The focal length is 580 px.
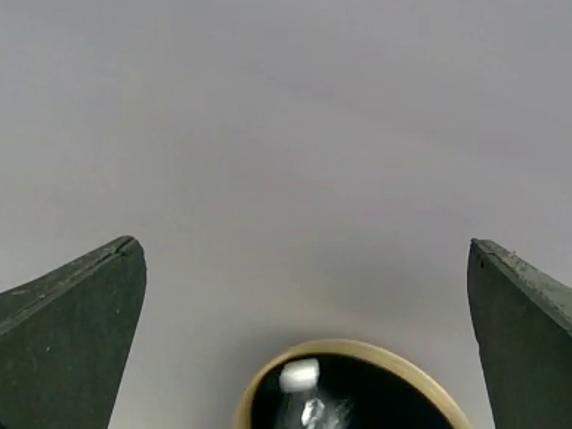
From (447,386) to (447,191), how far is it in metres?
0.25

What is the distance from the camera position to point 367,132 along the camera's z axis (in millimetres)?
457

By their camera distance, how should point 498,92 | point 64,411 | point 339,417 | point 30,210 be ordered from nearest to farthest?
point 64,411 → point 498,92 → point 30,210 → point 339,417

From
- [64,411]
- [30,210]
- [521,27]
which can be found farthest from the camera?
[30,210]

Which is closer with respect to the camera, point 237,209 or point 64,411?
point 64,411

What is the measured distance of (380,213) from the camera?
1.639 ft

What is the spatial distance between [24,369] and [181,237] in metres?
0.41

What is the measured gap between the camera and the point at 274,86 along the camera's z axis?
43.5 cm

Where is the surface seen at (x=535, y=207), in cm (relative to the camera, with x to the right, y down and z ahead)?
(22.1, -0.6, 50.0)

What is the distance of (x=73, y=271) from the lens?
119 mm

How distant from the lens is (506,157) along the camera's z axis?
471mm

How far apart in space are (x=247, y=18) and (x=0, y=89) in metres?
0.19

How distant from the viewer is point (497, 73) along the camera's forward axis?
43.1cm

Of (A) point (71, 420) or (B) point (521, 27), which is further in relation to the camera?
(B) point (521, 27)

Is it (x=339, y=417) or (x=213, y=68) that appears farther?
(x=339, y=417)

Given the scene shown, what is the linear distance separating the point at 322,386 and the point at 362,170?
0.20m

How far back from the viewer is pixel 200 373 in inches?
23.53

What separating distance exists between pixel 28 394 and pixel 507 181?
454 millimetres

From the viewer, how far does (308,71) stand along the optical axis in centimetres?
42.8

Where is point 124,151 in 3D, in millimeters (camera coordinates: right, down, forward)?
(-126, -50, 462)

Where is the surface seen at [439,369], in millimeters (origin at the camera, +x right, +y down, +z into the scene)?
(162, 162, 606)

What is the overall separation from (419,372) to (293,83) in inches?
11.78

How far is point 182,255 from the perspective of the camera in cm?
51.8
